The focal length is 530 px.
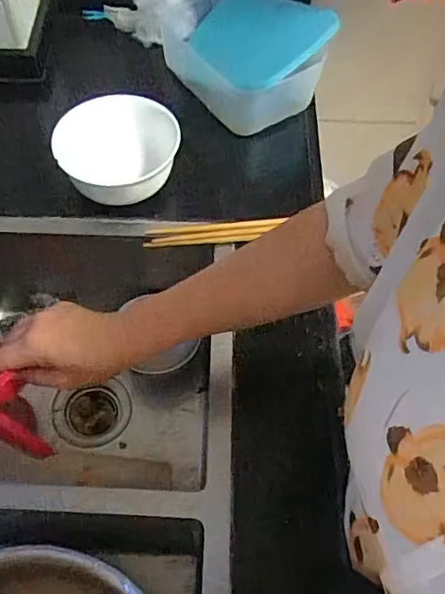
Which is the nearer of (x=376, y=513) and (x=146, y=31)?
(x=376, y=513)

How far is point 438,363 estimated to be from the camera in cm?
28.0

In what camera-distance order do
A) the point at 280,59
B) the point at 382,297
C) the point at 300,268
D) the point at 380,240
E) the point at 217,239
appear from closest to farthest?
the point at 382,297
the point at 380,240
the point at 300,268
the point at 217,239
the point at 280,59

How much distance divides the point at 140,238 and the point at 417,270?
1.361ft

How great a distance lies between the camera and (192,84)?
801 mm

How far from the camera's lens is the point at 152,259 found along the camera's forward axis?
2.256 ft

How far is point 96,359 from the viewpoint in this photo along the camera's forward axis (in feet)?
1.45

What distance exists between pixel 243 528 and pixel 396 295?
27.1cm

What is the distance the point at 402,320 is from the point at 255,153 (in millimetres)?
502

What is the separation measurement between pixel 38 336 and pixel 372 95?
794 mm

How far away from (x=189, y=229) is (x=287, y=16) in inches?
12.98

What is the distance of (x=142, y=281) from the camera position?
0.72 metres

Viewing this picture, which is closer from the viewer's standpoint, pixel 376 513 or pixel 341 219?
pixel 376 513

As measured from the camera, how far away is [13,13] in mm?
780

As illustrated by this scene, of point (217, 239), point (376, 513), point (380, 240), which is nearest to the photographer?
point (376, 513)

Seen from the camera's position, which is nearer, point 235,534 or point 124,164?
point 235,534

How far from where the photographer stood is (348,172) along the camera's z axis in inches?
41.92

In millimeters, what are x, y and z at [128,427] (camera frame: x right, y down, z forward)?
(-128, 178, 689)

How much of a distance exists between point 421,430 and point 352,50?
81.8 cm

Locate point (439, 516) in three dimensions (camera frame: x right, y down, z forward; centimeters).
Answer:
(11.2, 11.5, 27.4)

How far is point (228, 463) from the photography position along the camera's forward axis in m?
0.50

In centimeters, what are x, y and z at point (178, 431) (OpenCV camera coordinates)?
(-6.1, 18.4, 69.6)

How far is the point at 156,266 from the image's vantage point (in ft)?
2.30
